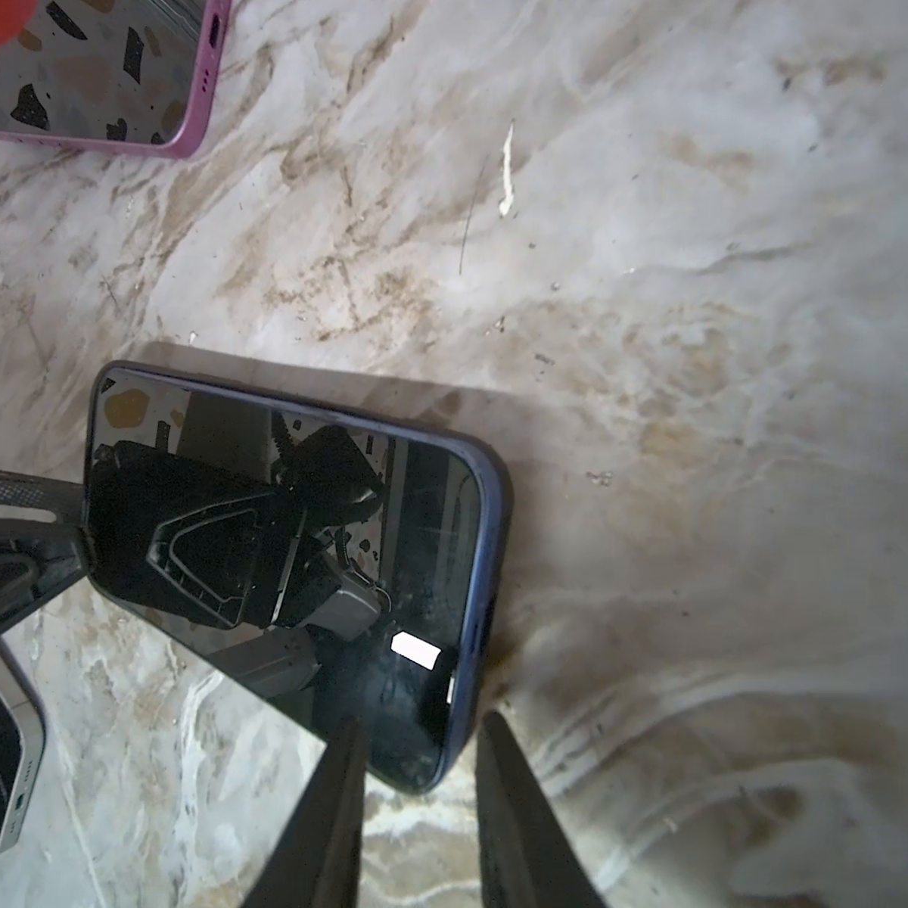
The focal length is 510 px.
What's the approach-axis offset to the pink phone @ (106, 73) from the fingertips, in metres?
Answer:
0.154 m.
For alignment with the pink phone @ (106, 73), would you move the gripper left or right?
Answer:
Left.
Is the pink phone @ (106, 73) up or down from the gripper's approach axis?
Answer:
Up.
